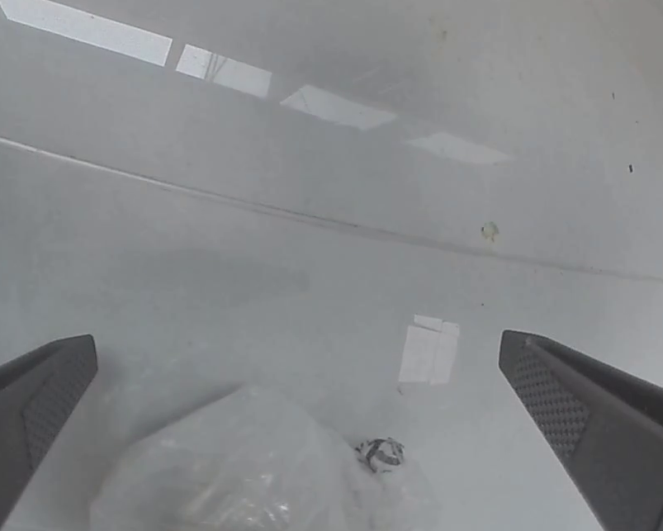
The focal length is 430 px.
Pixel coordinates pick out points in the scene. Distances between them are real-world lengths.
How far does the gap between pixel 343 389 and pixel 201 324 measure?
55 millimetres

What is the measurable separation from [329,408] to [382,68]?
4.78 inches

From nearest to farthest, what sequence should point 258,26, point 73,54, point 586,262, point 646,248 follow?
point 73,54, point 258,26, point 586,262, point 646,248

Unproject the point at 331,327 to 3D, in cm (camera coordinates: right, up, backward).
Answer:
(0.0, -2.1, -14.7)

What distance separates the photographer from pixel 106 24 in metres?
0.100

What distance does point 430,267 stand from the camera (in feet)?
0.538

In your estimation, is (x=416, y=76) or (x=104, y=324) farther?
(x=416, y=76)

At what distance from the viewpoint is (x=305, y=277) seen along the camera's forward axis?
5.52 inches

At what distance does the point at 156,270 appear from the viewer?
0.118 m

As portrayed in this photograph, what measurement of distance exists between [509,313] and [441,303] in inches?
1.64

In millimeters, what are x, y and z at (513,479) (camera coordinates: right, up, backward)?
(87, -107, -204)

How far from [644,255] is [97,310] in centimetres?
29.8

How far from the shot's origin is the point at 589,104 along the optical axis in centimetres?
21.0

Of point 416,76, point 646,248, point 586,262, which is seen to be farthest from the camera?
point 646,248

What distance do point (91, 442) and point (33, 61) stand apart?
112mm

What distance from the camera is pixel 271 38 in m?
0.124

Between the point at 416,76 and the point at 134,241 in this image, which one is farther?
the point at 416,76

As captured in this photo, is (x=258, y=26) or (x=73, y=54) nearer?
(x=73, y=54)

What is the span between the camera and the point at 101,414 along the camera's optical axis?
11.6cm

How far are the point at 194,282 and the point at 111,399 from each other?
0.139ft

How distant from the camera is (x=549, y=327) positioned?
0.203 m

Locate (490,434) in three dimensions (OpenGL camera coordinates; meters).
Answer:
(0.070, -0.077, -0.191)

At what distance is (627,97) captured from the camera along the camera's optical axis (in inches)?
9.11
